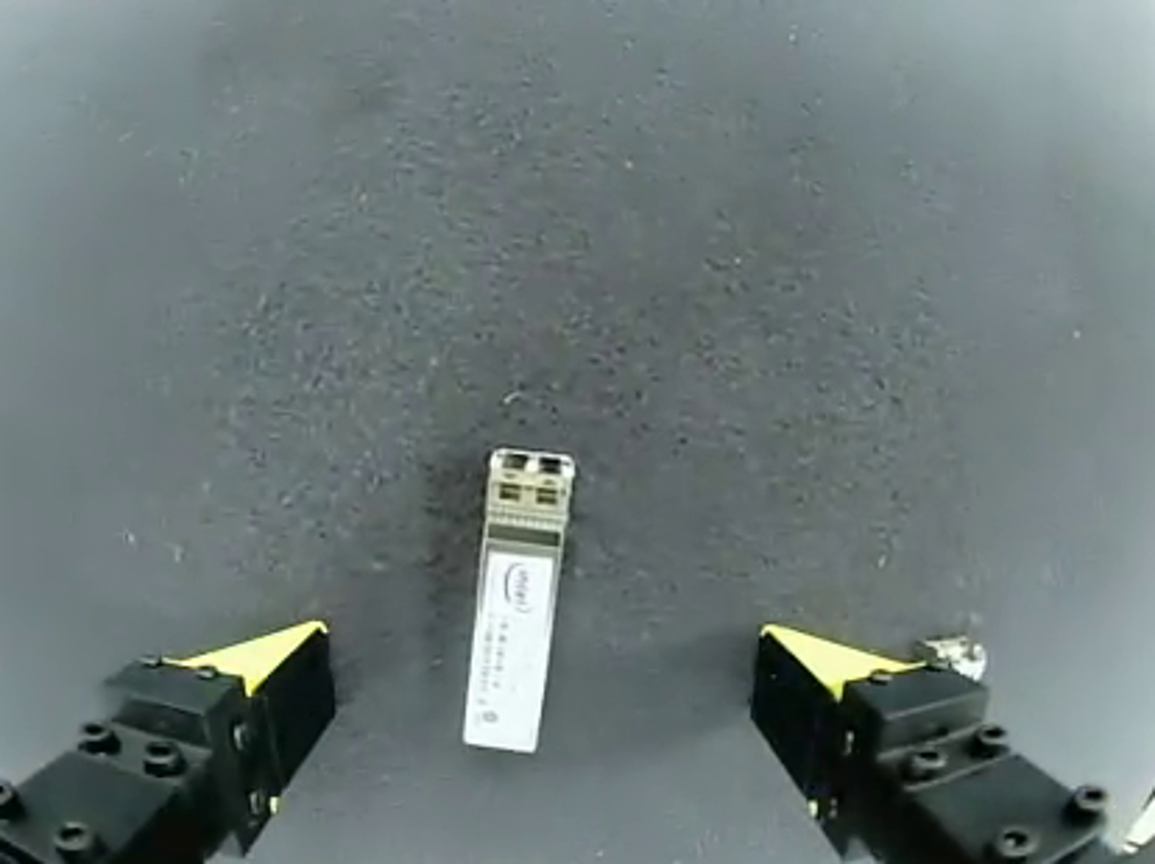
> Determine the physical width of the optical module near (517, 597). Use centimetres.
~1.3cm
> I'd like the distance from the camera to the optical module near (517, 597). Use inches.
~3.7in
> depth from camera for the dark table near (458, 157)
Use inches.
~4.2in
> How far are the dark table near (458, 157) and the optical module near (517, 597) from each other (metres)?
~0.083m
